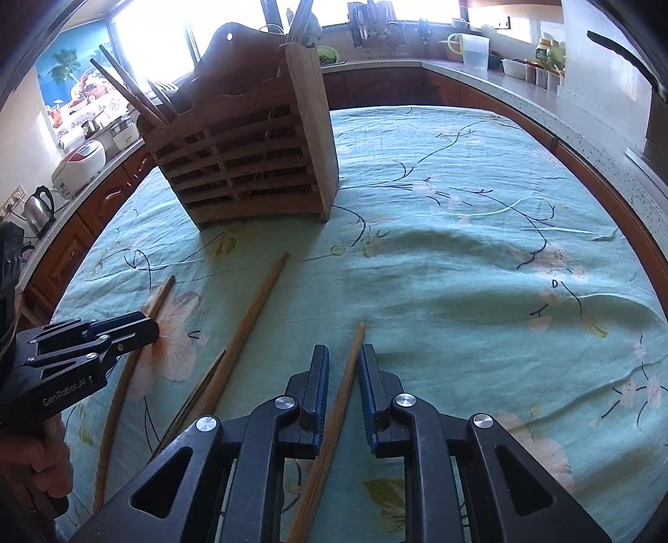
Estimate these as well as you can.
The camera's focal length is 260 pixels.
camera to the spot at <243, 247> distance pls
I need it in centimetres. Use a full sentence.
In camera coordinates, the spot at <243, 247> has a depth of 18.4 centimetres.
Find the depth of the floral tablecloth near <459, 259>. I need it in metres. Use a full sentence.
Seen from the camera, the floral tablecloth near <459, 259> lies at a depth of 0.142 metres.
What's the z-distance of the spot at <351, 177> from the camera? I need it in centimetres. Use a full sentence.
In camera coordinates, the spot at <351, 177> has a depth of 21.7 centimetres.
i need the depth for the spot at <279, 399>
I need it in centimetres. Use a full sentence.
In camera coordinates, the spot at <279, 399> has a depth of 7.4 centimetres.
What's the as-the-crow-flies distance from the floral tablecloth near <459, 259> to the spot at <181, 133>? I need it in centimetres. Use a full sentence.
The 3D distance between the floral tablecloth near <459, 259> and the spot at <181, 133> comes to 20.7 centimetres.
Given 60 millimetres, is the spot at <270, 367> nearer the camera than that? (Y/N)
N
